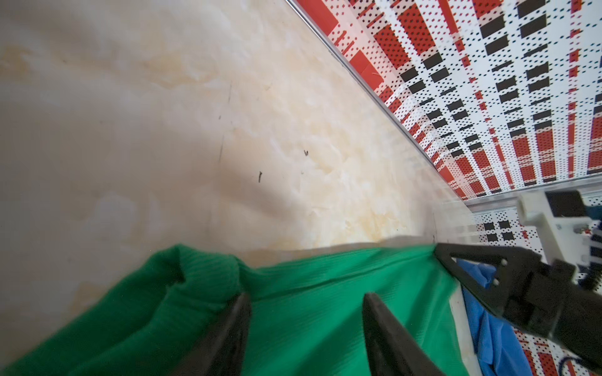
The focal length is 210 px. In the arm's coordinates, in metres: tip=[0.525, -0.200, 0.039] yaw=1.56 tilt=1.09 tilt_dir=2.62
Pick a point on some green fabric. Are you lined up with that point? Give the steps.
Green fabric: at (407, 293)
Spot straight below the gripper: (270, 305)
Offset right in the picture ≈ 0.158 m
Offset up in the picture ≈ 0.001 m
Picture right, in the arm's axes = (cos(yaw), sin(yaw)) = (cos(1.56), sin(1.56)) = (0.011, 1.000)
Picture up, in the arm's axes = (-sin(yaw), cos(yaw)) = (-1.000, 0.011)
Move = offset right × picture right + offset up × picture up = 0.158 × (0.011, 1.000) + 0.001 × (-1.000, 0.011) = (0.001, 0.158) m
Target = tip + move = (0.525, -0.200) + (0.001, 0.158) = (0.526, -0.042) m
Length of the move = √(0.001² + 0.158²) = 0.158 m
Lined up (within 0.02 m)? 0.158 ≥ 0.02, so no
